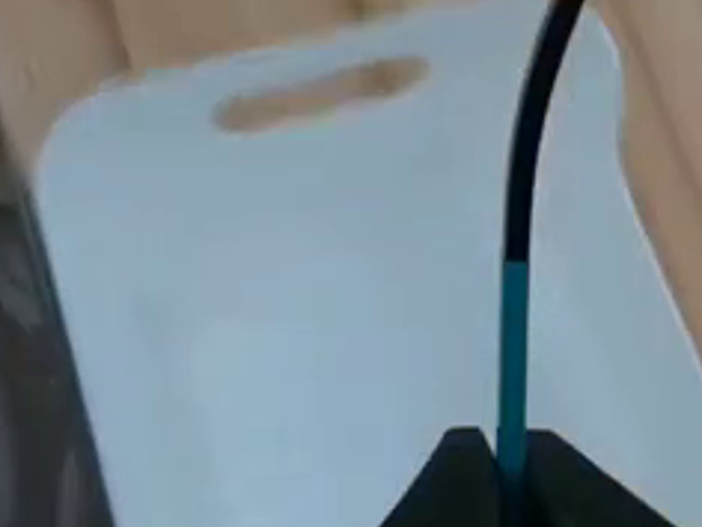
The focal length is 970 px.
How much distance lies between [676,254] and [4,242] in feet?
0.68

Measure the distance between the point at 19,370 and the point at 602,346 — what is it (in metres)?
0.17

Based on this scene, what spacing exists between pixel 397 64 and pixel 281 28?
0.07m

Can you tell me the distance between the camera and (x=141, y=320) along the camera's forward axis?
0.29 meters

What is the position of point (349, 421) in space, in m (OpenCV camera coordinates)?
(0.000, 0.046, 0.279)

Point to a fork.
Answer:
[563,28]

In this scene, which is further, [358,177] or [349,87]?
[358,177]

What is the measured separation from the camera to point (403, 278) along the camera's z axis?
293 mm

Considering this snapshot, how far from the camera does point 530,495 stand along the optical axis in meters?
0.09

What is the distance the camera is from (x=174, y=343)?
0.28m

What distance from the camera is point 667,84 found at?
12.84 inches

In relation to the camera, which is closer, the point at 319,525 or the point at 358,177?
the point at 319,525

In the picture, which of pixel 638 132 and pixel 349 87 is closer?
pixel 349 87

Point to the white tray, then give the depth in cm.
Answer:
(343, 326), 28.8 cm

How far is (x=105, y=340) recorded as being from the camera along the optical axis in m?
0.28

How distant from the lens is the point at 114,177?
10.42 inches

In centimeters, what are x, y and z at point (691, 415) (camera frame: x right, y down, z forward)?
(9.9, 4.4, 27.2)

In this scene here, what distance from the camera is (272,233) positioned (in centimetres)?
29.5

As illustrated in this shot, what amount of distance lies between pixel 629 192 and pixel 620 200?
0.056 feet
